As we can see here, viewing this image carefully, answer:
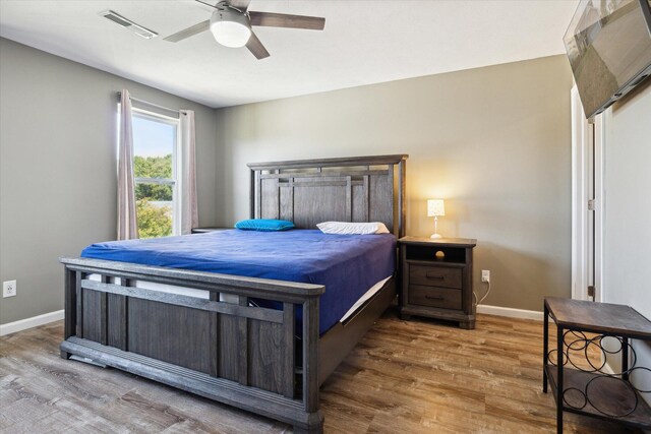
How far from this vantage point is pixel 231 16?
187 centimetres

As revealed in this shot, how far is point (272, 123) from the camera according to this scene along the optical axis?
4.37 meters

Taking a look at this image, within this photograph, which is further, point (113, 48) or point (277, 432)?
point (113, 48)

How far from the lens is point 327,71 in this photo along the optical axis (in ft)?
11.1

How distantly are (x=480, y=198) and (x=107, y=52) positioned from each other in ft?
12.6

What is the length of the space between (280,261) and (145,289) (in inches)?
35.0

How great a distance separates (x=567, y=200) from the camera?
2.95 metres

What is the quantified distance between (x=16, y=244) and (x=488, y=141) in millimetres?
4450

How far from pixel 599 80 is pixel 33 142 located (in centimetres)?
424

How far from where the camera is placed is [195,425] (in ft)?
5.18

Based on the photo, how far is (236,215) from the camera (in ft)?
15.4

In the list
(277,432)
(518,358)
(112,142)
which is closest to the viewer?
(277,432)

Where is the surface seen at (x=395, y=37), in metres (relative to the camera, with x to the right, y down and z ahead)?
(0.57, -1.49, 2.65)

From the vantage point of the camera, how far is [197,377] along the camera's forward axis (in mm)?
1758

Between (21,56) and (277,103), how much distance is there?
8.26 ft

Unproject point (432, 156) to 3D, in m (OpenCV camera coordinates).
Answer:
(1.15, -0.66, 3.45)

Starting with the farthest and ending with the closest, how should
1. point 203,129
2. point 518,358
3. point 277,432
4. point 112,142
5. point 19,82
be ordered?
point 203,129, point 112,142, point 19,82, point 518,358, point 277,432

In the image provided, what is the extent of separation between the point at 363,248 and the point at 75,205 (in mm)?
2904

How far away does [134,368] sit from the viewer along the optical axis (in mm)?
1926

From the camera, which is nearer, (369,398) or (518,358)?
(369,398)

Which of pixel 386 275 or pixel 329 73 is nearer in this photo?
pixel 386 275

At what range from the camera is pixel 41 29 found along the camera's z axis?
2.58m

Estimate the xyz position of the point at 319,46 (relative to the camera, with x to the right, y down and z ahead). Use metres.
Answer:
(-0.05, -1.50, 2.82)
